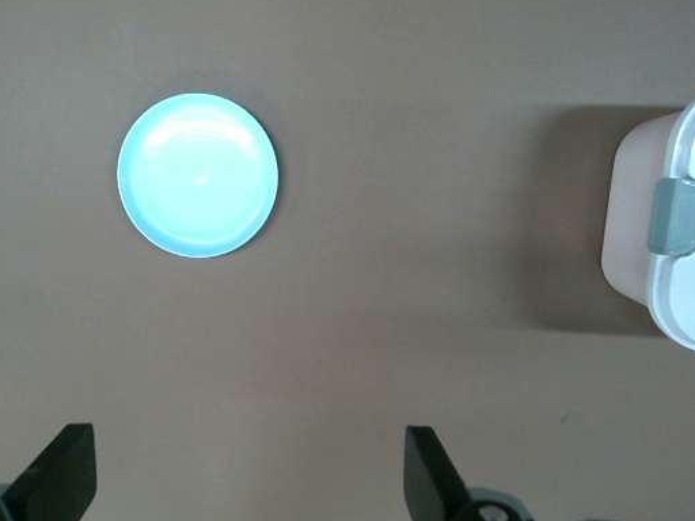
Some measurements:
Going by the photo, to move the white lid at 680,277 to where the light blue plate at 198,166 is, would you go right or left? left
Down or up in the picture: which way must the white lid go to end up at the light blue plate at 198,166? up
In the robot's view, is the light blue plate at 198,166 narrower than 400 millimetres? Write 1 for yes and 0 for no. 1
